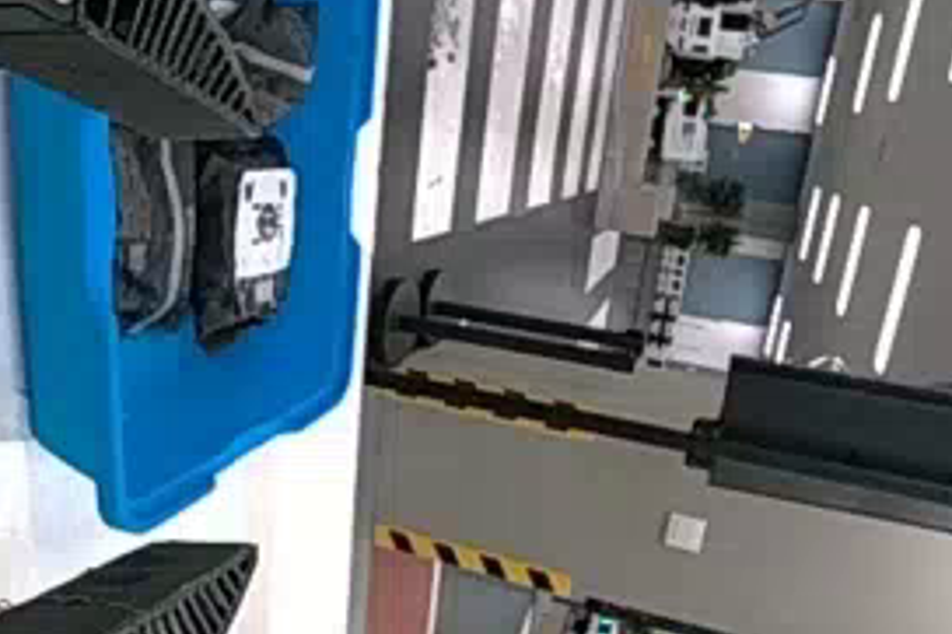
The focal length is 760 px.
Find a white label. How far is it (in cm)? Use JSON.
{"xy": [267, 187], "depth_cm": 46.9}
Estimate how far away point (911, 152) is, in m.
6.957
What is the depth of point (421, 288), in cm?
302.5
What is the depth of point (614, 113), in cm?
670.9
